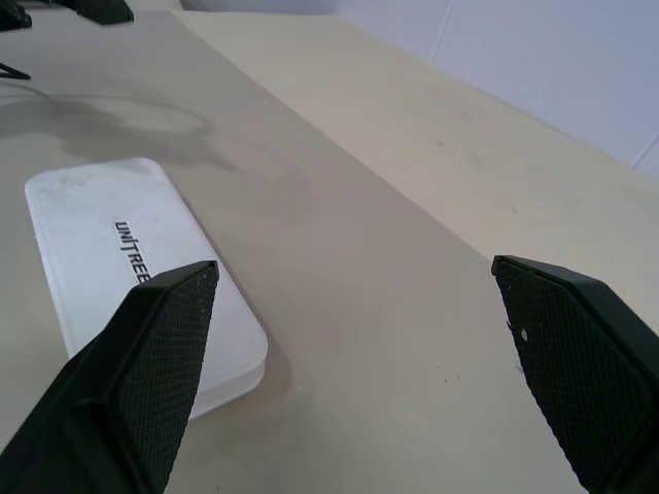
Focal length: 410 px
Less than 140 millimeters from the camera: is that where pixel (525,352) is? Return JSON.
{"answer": true}
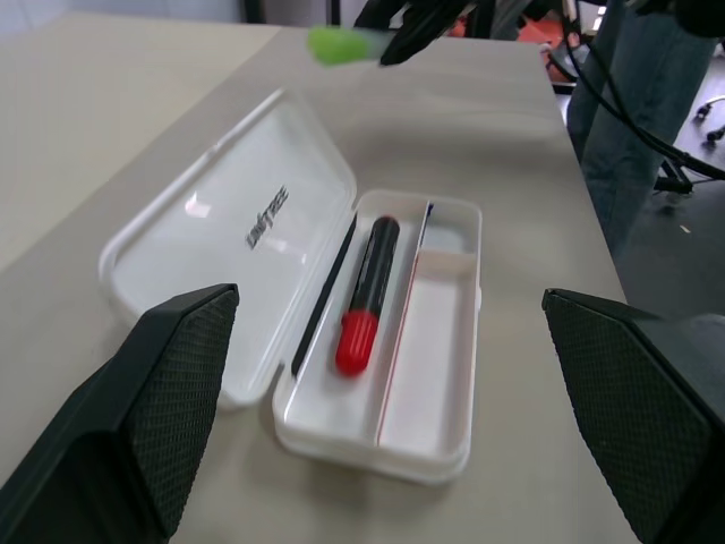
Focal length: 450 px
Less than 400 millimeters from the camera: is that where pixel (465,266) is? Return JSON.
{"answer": true}
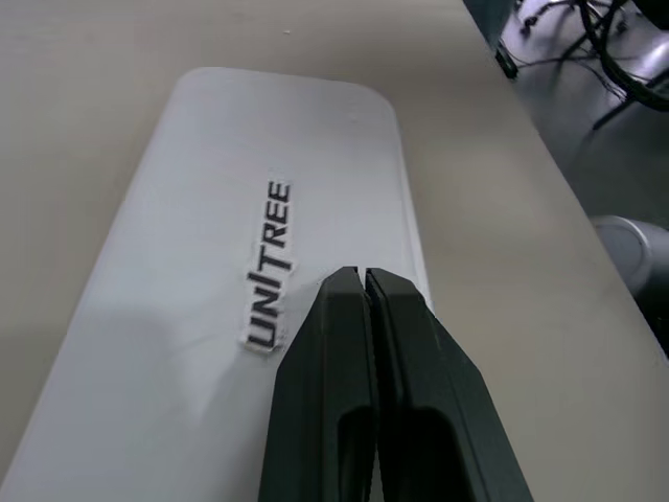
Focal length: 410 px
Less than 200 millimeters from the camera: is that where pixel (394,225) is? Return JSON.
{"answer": true}
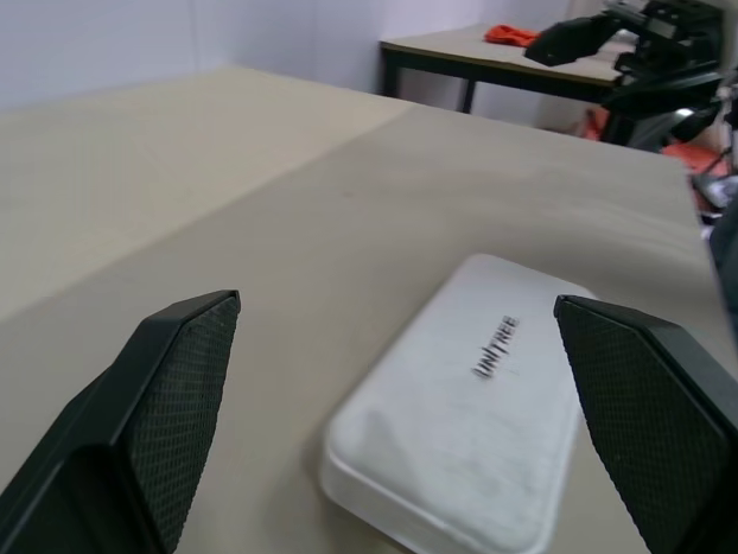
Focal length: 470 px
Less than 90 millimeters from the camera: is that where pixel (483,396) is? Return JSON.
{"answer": false}
